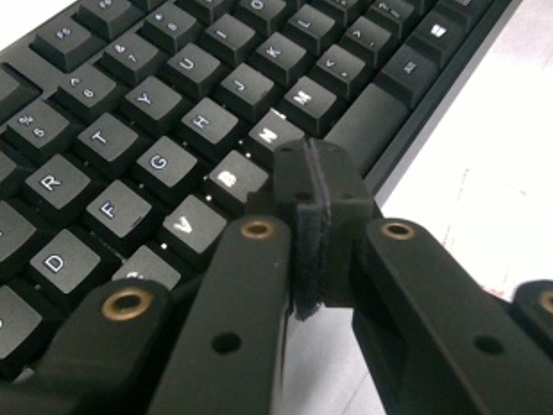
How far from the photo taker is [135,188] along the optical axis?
0.111m

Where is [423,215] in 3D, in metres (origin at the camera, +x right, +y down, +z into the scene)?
(0.051, 0.003, 0.134)

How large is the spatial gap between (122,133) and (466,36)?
0.437ft

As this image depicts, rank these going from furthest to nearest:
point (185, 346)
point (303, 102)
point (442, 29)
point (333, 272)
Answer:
point (442, 29) → point (303, 102) → point (333, 272) → point (185, 346)

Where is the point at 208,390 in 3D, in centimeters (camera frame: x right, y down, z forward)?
(-0.8, 2.1, 4.4)

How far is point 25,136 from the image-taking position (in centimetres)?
11.3

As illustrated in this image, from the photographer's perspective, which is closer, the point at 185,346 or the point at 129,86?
the point at 185,346

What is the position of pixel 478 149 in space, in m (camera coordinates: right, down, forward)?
(0.078, -0.022, 0.148)

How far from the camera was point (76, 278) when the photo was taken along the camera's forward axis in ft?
0.322

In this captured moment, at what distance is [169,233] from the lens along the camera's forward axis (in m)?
0.106

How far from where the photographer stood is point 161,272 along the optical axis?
101 millimetres

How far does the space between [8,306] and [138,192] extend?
4.2 centimetres

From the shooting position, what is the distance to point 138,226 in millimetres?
106

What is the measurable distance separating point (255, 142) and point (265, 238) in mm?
55

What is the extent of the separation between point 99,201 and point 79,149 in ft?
0.066

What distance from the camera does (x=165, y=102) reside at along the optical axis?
0.121 m

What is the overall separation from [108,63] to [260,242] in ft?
0.314

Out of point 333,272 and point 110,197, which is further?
point 110,197

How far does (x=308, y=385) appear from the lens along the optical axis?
4.31 inches

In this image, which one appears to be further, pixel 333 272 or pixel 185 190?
pixel 185 190

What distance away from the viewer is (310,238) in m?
0.078

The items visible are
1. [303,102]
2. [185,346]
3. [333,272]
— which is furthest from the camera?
[303,102]

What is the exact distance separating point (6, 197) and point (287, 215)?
84 millimetres
